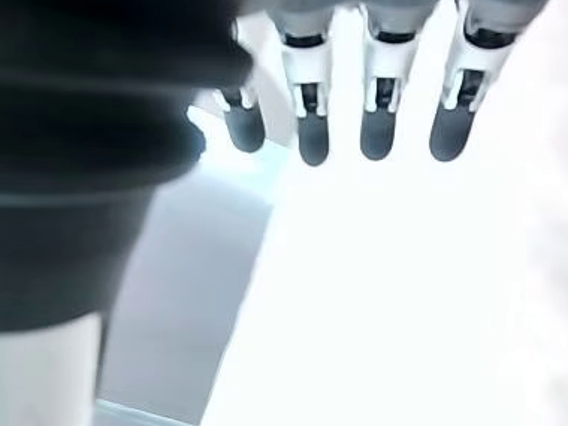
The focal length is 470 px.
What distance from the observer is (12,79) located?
0.190 feet

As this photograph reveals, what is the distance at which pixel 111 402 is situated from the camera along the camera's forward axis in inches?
43.62

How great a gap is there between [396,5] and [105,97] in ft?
0.21

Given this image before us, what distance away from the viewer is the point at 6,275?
71 mm

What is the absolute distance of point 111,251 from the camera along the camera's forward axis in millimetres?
79

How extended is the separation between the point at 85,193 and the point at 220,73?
25 mm

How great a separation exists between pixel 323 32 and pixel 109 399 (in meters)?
1.16

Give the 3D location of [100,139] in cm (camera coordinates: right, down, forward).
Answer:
(-2.5, -1.0, 6.6)

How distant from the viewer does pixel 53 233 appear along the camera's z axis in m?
0.07

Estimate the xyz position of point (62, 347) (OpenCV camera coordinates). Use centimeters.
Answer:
(-3.9, 2.4, 8.5)

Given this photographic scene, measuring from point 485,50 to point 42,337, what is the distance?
0.404ft

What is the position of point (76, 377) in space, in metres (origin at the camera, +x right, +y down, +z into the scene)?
(-0.043, 0.035, 0.101)

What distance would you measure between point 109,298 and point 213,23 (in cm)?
5.6

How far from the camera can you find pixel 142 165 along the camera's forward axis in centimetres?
7.0

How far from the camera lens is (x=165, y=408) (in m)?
1.13

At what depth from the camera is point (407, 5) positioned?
0.10m

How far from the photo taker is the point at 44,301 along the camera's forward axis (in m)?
0.08
